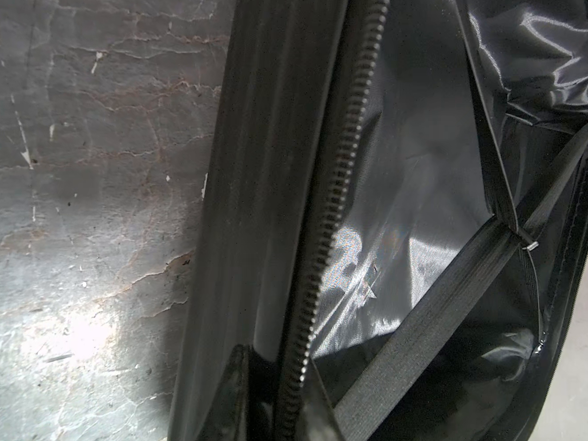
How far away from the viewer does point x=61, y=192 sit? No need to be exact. 11 cm
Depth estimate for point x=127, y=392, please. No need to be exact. 15 cm
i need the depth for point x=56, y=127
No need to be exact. 10 cm
